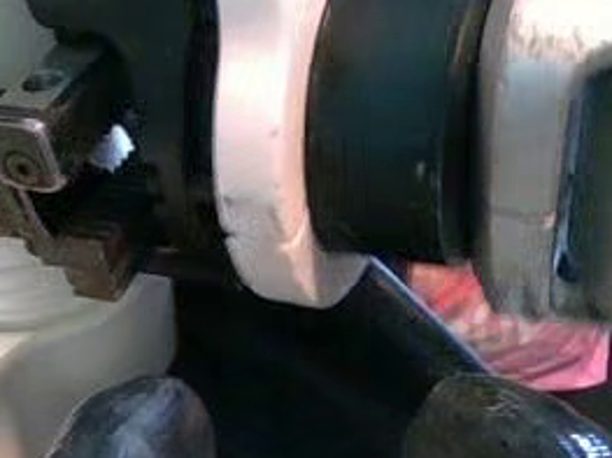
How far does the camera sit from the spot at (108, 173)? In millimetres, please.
around 128 mm
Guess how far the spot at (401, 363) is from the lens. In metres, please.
around 0.171 m
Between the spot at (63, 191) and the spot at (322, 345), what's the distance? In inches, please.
around 2.7 in
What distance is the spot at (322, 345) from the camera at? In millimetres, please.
around 178 mm
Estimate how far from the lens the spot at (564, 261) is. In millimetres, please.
around 116 mm
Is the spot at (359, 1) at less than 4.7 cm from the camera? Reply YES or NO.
NO
